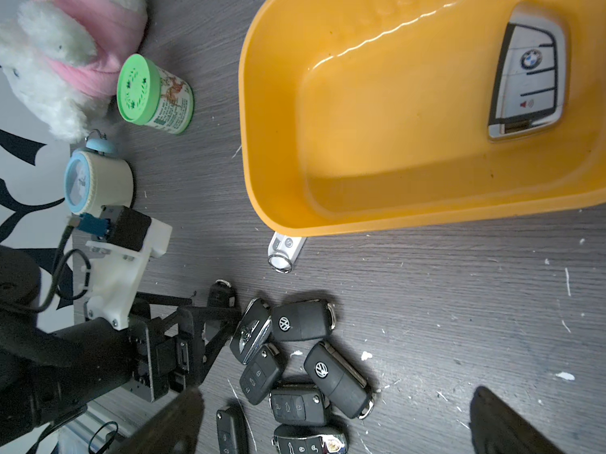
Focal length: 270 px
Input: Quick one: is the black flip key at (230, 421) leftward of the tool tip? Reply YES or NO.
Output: YES.
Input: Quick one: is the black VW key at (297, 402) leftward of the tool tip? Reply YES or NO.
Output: YES.
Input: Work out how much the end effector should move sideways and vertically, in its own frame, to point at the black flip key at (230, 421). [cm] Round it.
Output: Left: 12 cm and down: 20 cm.
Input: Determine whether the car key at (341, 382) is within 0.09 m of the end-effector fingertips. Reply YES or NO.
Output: NO.
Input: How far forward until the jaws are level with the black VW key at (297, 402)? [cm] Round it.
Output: 10 cm.
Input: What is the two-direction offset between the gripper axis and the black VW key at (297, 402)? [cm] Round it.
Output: Left: 4 cm and down: 15 cm.
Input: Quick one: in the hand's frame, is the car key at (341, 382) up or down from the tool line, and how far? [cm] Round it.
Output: Down: 12 cm.
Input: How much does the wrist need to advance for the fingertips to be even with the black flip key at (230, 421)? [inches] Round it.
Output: 5 in.
